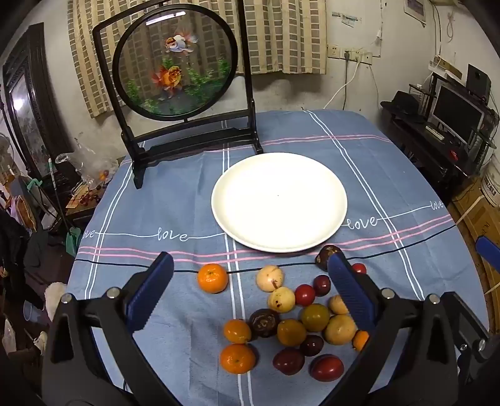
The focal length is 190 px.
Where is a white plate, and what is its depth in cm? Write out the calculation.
Position in the image: (277, 202)
Edge pixels: (211, 202), (347, 202)
Apparent size = 347 - 211 = 136 px
Real size ≈ 25.3 cm
Distance from the camera = focal length · real size / apparent size = 190 · 25.3 / 136 = 35.3 cm
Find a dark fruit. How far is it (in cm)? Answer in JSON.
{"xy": [292, 358], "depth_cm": 16.5}
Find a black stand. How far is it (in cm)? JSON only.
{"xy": [143, 158], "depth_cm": 48.4}
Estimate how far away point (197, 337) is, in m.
0.213
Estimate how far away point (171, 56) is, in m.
0.316
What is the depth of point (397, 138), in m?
0.927
